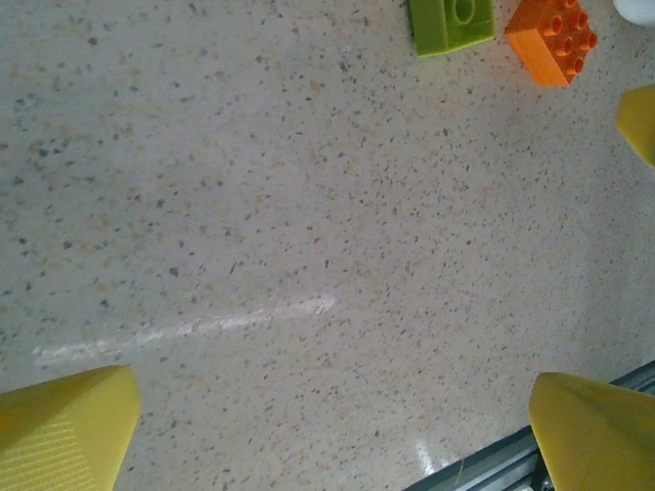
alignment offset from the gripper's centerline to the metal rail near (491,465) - 14.5 centimetres to the right, 26.8 centimetres down
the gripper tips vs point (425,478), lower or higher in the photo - higher
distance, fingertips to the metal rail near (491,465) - 34.6 centimetres
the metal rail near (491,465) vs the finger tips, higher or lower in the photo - lower
